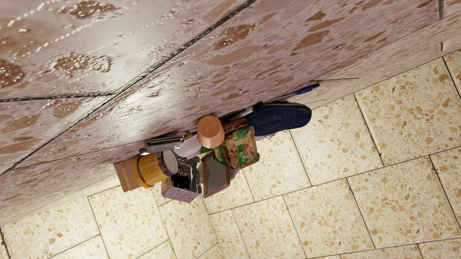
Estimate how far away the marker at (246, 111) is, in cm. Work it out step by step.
Edges: (228, 120), (263, 103)
True size across the view ~ 11.9 cm
Size in pixels = sqrt((263 - 228)**2 + (120 - 103)**2) = 39 px
Focal length ~ 330 px
Distance from the camera = focal length * true size / size in pixels = 330 * 11.9 / 39 = 100.7 cm
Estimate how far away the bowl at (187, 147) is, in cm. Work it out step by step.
Edges: (173, 151), (197, 134)
True size across the view ~ 9.8 cm
Size in pixels = sqrt((197 - 173)**2 + (151 - 134)**2) = 29 px
Distance from the camera = focal length * true size / size in pixels = 330 * 9.8 / 29 = 111.5 cm
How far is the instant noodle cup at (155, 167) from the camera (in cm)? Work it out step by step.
Edges: (133, 174), (177, 162)
True size across the view ~ 15.4 cm
Size in pixels = sqrt((177 - 133)**2 + (174 - 162)**2) = 46 px
Distance from the camera = focal length * true size / size in pixels = 330 * 15.4 / 46 = 110.5 cm
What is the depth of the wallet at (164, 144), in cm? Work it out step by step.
Edges: (145, 146), (183, 142)
True size across the view ~ 10.5 cm
Size in pixels = sqrt((183 - 145)**2 + (146 - 142)**2) = 38 px
Distance from the camera = focal length * true size / size in pixels = 330 * 10.5 / 38 = 91.2 cm
